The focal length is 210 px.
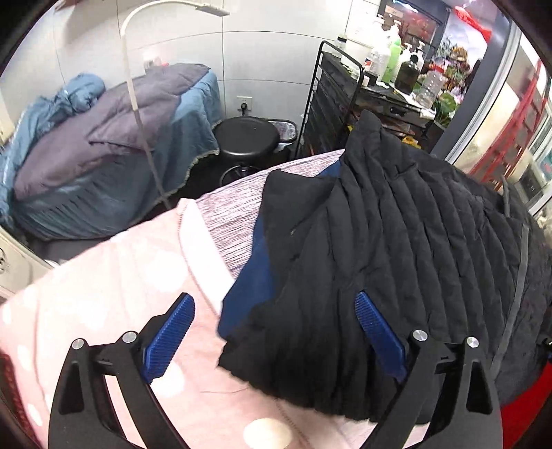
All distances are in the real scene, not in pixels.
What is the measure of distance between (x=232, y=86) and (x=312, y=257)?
3.844ft

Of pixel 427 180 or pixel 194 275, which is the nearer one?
pixel 427 180

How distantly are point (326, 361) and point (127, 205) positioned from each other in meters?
0.900

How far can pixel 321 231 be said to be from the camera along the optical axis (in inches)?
5.29

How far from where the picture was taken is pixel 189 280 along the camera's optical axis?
0.329 metres

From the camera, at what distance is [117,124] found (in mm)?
447

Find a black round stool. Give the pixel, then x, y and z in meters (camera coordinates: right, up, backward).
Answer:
[247,136], at (-0.130, 0.436, -0.906)

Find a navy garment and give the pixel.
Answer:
(255,276)

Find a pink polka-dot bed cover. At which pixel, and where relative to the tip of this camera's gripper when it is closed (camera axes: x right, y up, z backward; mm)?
[114, 276], offset (-310, -51, -186)

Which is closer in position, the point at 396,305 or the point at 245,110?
the point at 396,305

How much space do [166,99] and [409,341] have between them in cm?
75.0

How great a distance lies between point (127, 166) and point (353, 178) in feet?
2.296

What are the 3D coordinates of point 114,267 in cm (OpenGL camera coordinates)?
(-31.5, -7.0, -32.5)

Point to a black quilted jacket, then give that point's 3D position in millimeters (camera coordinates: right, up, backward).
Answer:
(396, 249), at (93, -13, -144)

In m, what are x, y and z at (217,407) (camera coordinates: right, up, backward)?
(-0.088, -0.265, -0.229)

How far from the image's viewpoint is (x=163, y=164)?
0.620 m

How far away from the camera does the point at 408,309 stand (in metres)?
0.128

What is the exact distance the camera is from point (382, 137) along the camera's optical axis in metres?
0.164

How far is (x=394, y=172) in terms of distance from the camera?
164 millimetres

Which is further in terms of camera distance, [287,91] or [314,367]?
[287,91]

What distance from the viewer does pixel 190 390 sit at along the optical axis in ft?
0.785
